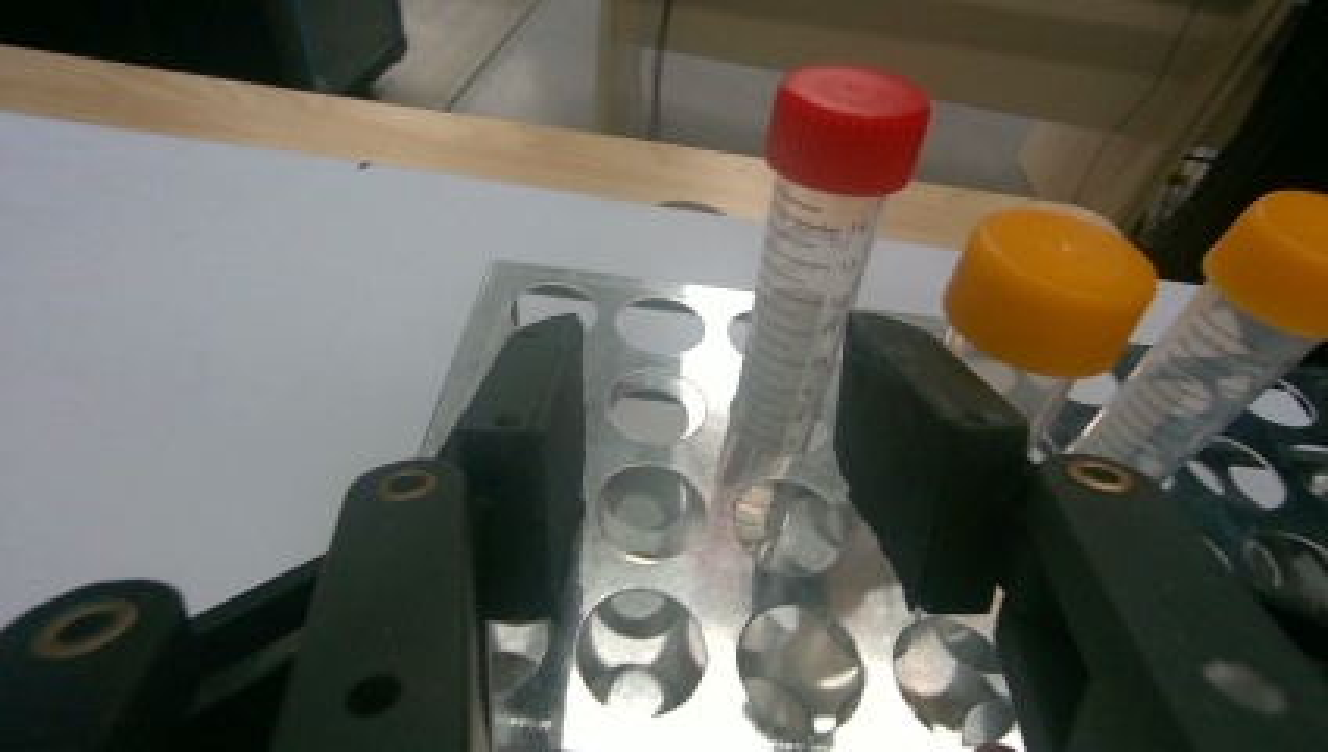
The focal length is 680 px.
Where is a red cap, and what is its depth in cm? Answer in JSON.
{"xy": [850, 117], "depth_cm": 8.6}
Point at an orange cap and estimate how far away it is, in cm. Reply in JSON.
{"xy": [1266, 264], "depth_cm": 9.2}
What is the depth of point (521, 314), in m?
0.148
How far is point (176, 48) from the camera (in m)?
1.161
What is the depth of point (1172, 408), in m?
0.113
